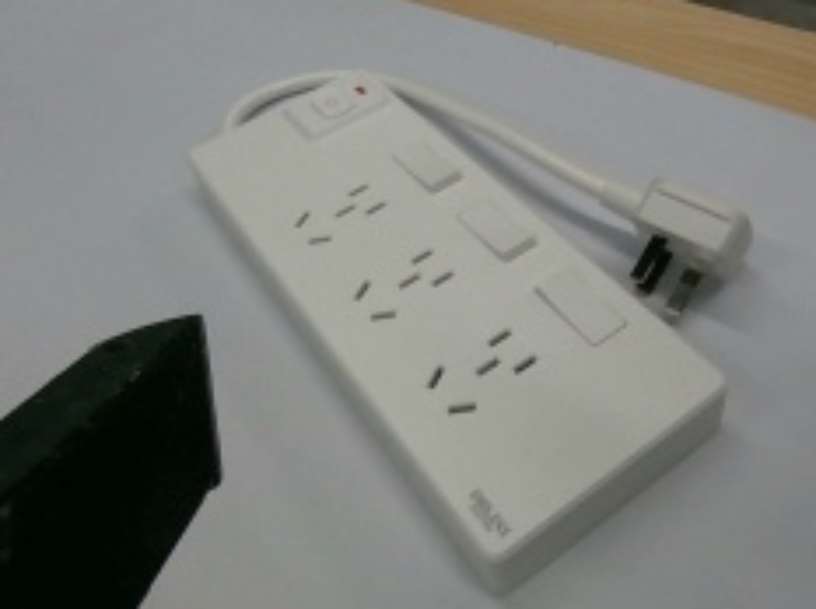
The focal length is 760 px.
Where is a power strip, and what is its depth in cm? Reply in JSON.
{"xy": [534, 390], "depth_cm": 21.9}
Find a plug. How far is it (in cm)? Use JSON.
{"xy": [698, 229], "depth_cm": 24.4}
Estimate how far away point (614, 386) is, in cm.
21.7
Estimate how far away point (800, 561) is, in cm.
20.5
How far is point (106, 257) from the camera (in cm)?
30.9
